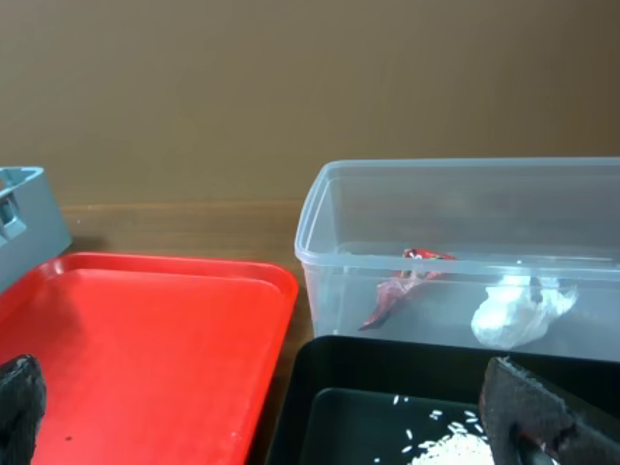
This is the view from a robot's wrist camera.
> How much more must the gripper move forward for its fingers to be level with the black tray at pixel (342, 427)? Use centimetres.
Around 14 centimetres
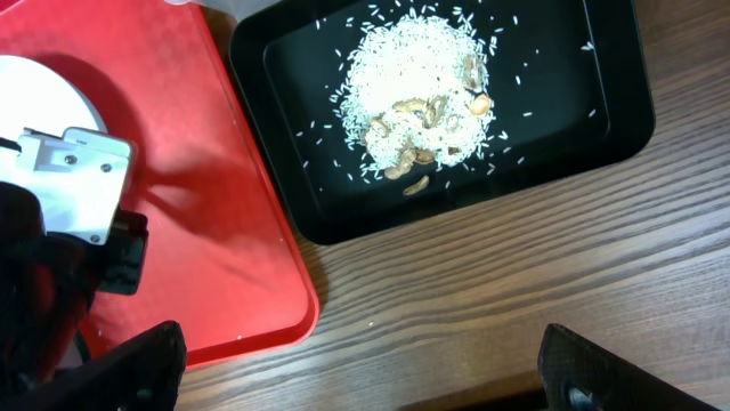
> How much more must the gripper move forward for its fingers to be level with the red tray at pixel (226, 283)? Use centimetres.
Around 24 centimetres
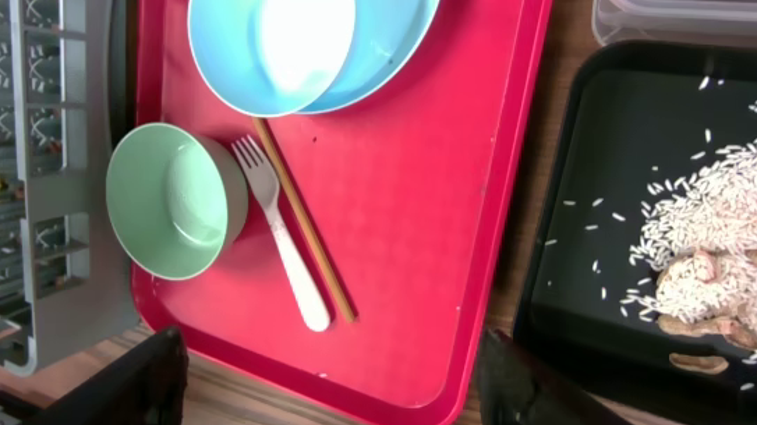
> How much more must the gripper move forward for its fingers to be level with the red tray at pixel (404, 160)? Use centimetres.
Around 21 centimetres
